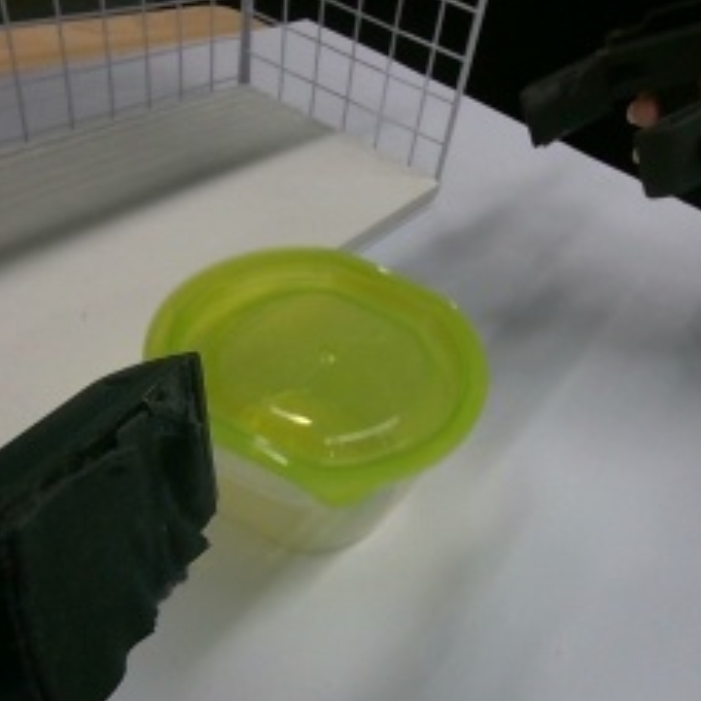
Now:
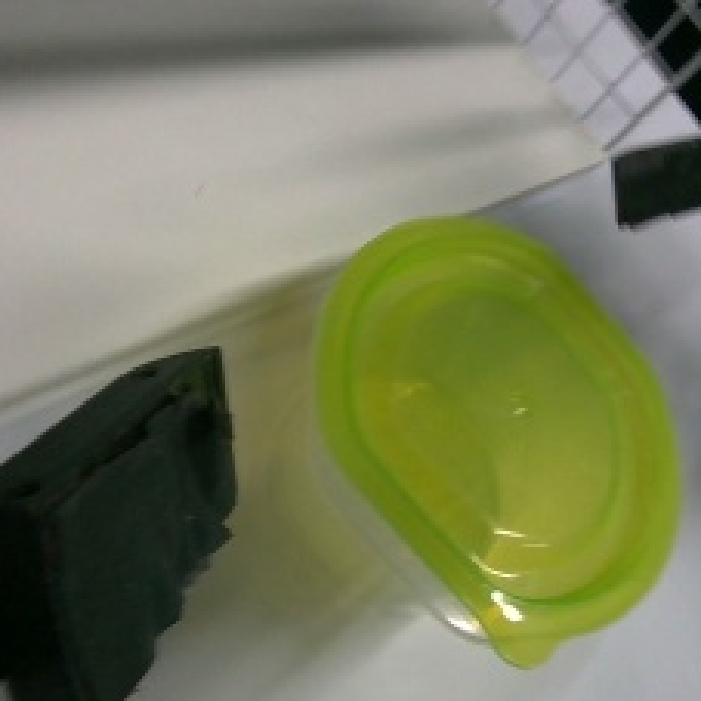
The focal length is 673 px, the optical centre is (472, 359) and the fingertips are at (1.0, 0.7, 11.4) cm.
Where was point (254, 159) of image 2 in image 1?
[127, 281]
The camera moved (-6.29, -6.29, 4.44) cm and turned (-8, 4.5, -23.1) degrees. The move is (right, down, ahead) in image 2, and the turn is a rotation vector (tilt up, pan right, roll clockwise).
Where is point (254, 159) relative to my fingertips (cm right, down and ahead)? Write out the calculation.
Match in image 1: (127, 281)
Lens distortion: small
With the camera's turn undone = (127, 281) rotated by (8, -4.5, 23.1) degrees = (126, 27)
Shift in y = 27 - 159 = -132 px
Pixels from centre = 27 - 359 = -332 px
Depth = (focal length * move down - pixels from centre * move ahead) / shift = (673 * (-6.29) - (-332) * 4.44) / (-132) = (-4233.17 - (-1474.08)) / (-132) = -2759.09 / (-132) = 20.9 cm
Right of the camera = (x - centre x) * depth / focal length = (254 - 472) * 20.9 / 673 = -6.8 cm
Down from the camera = (y - centre y) * depth / focal length = (159 - 359) * 20.9 / 673 = -6.2 cm
Offset = (right, down, depth) - fingertips = (-6.8, -6.2, 20.9) - (1.0, 0.7, 11.4) = (-7.8, -6.9, 9.5) cm
If I closed now, would that point be between the fingertips? no
